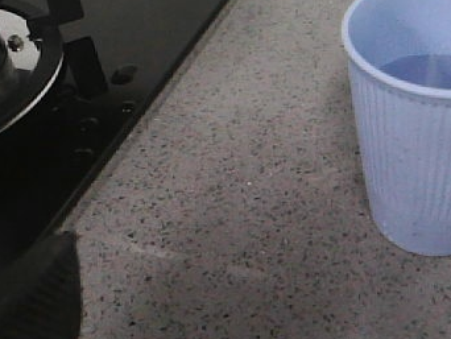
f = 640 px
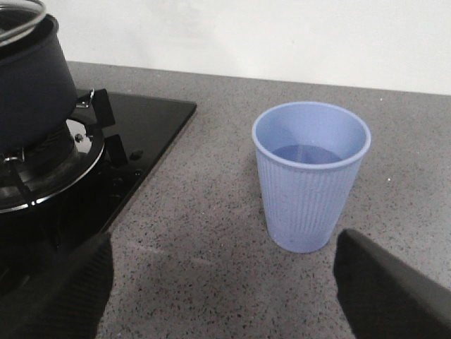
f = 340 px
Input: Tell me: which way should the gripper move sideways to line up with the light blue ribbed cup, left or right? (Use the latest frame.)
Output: right
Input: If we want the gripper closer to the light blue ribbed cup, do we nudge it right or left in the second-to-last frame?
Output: right
